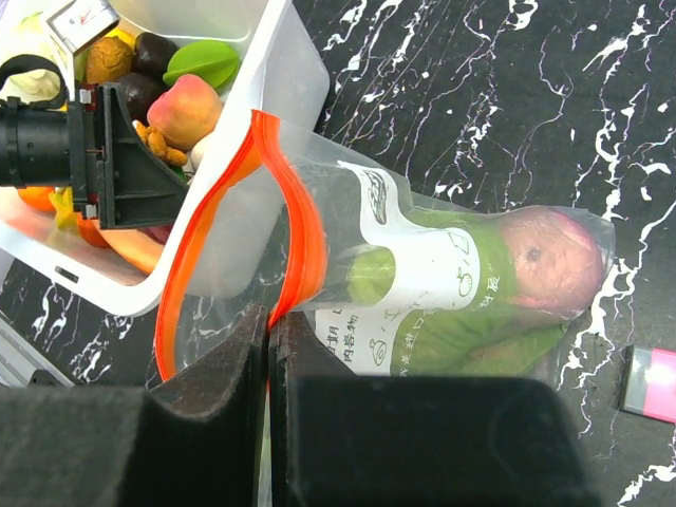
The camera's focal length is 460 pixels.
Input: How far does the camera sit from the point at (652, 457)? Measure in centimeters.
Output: 31.0 centimeters
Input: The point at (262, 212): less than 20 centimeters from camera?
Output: no
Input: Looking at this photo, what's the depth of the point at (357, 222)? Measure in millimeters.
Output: 168 millimeters
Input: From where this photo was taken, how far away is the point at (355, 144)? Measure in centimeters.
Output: 45.4 centimeters
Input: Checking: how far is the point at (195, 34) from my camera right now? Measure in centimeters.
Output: 53.1 centimeters
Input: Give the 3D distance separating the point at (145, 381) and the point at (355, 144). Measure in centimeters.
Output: 33.9 centimeters
